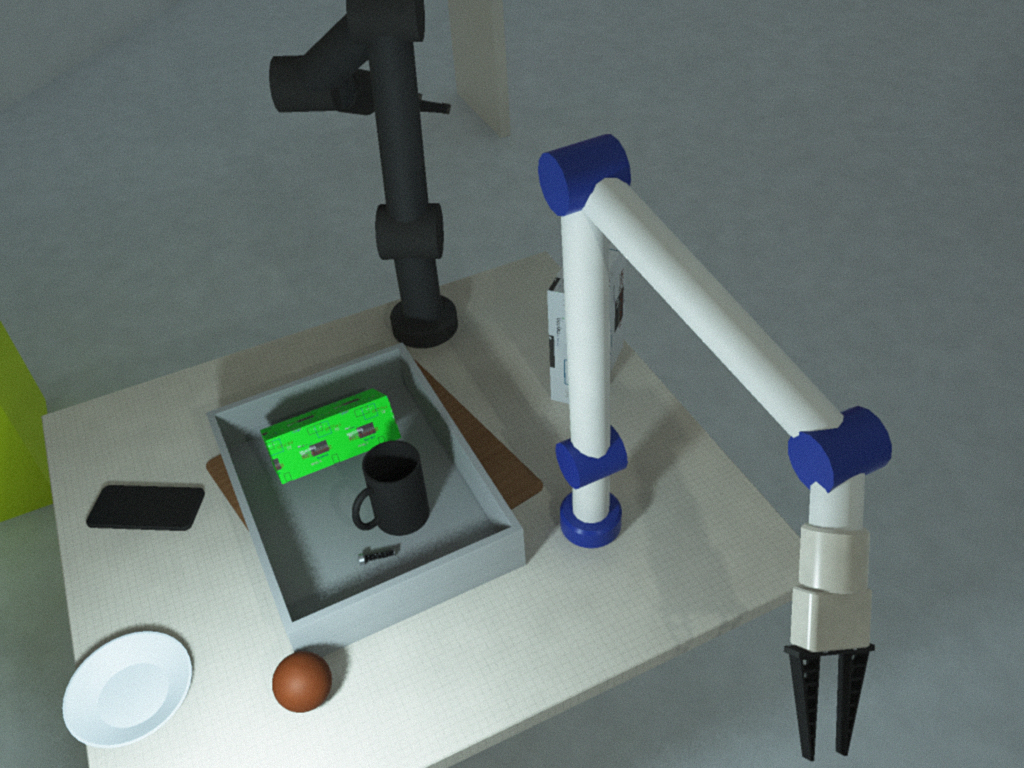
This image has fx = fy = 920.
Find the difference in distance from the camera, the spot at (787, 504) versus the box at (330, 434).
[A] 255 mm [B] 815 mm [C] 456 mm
B

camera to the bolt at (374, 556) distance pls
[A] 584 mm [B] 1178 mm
B

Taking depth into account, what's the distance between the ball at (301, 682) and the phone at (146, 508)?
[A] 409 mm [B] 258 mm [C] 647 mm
A

